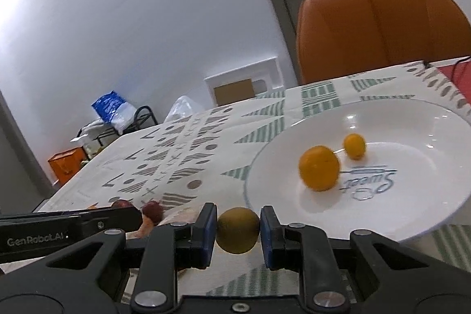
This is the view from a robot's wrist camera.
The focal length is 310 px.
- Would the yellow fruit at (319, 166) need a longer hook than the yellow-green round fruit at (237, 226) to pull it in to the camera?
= yes
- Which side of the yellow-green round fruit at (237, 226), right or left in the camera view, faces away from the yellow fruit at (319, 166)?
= left
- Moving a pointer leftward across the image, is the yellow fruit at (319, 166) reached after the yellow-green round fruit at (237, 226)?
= no
